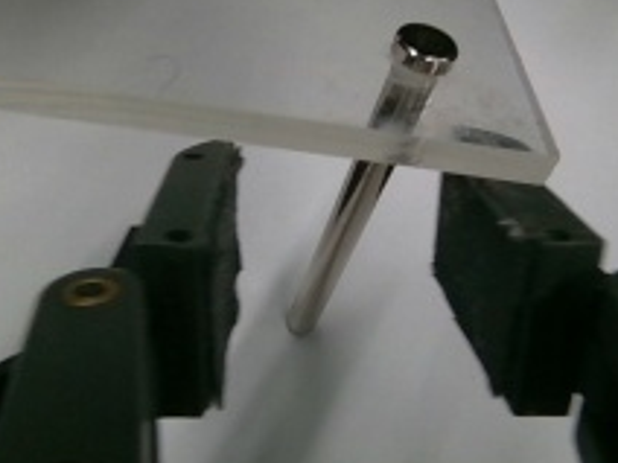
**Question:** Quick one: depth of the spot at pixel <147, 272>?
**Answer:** 6.9 cm.

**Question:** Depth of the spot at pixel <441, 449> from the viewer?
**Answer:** 12.5 cm.

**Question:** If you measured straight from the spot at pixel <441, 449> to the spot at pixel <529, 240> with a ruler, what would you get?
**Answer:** 6.9 cm.

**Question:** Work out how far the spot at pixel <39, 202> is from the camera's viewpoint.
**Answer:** 13.0 cm.

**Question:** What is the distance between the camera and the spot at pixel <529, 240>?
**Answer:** 7.0 cm.

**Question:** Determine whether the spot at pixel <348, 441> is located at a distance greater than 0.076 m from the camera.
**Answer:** Yes.

